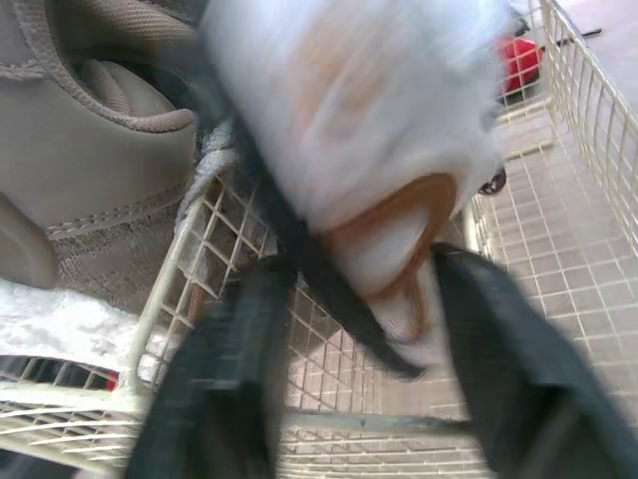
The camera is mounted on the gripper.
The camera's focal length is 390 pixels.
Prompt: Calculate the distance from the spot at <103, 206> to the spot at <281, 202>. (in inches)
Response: about 1.9 in

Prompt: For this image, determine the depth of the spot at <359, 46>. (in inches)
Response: about 2.5 in

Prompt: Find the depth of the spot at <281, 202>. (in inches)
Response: about 2.9 in

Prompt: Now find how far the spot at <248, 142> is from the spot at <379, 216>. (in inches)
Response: about 1.2 in

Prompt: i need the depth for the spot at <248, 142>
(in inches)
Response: about 2.9 in

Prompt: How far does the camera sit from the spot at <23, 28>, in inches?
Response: about 2.7 in

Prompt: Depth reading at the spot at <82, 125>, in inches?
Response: about 3.2 in

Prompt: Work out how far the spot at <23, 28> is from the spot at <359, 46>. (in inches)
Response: about 2.3 in

